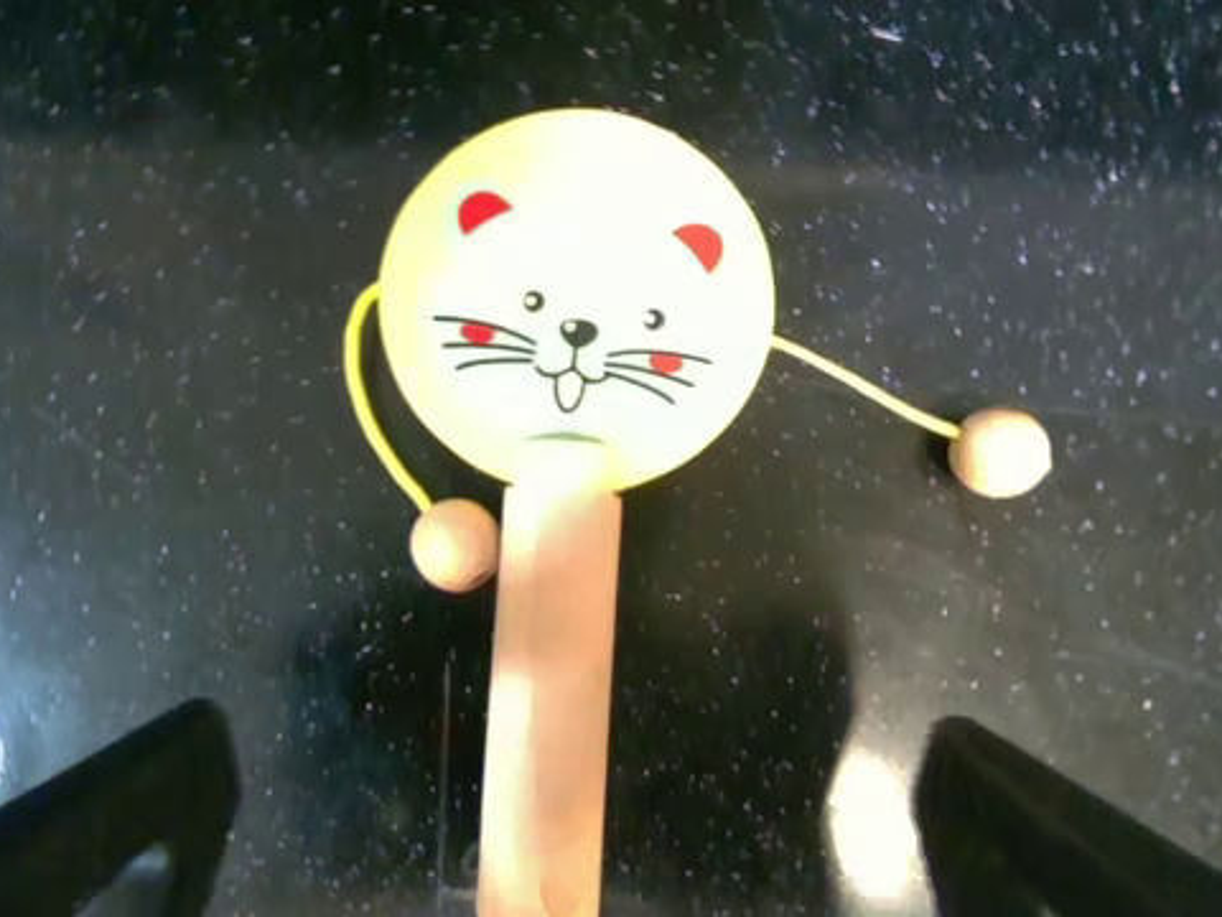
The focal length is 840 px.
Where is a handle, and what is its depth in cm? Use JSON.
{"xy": [540, 714], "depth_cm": 9.9}
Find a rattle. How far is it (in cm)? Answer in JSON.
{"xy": [579, 301], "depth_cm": 9.8}
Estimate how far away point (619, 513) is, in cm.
10.6
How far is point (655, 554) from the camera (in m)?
0.113
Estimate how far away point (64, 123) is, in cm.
11.3
